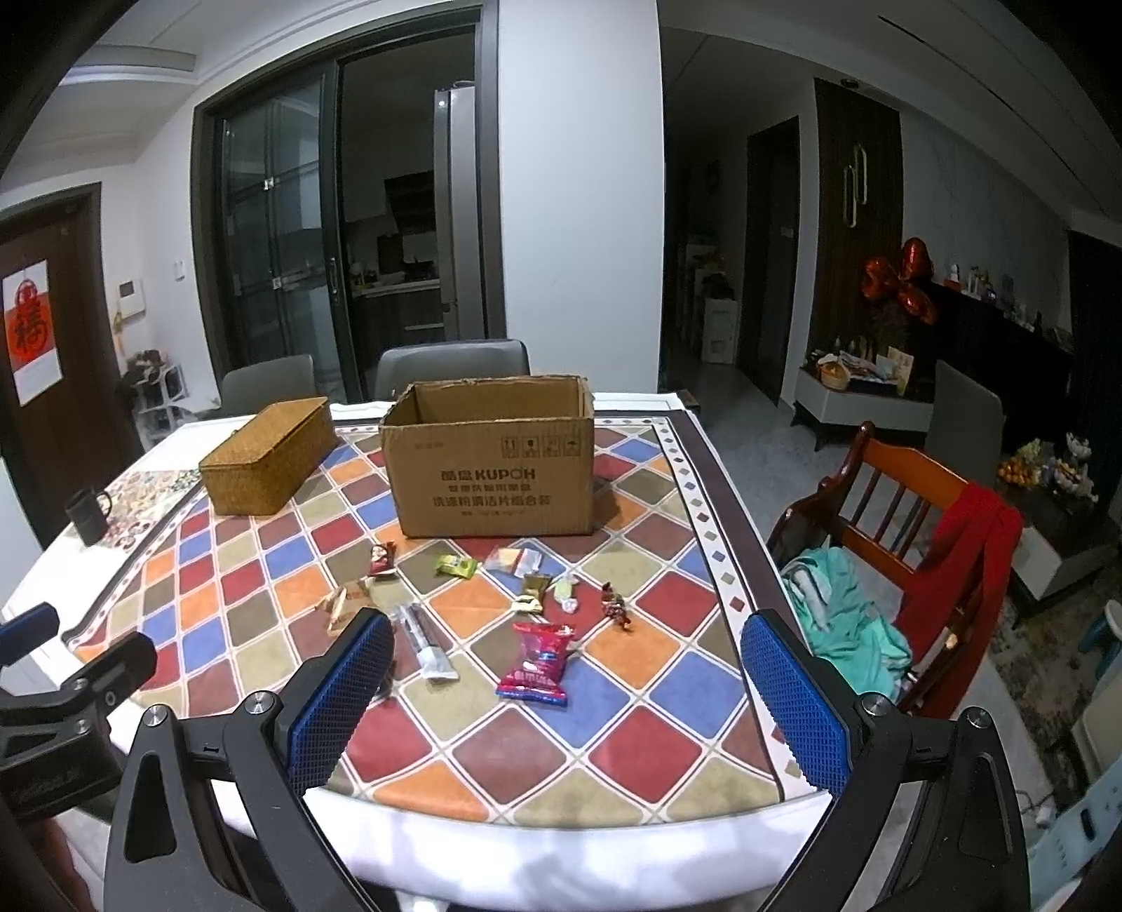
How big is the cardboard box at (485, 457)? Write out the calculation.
True size ≈ 22.6 cm
Edge pixels: (385, 460), (592, 454)
Apparent size = √((592 - 385)² + (460 - 454)²) = 207 px
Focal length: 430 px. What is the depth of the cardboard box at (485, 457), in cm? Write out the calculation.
Depth = focal length · true size / apparent size = 430 · 22.6 / 207 = 46.9 cm
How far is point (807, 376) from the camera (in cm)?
223.3
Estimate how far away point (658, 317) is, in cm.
153.9
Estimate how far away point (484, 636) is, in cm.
38.6
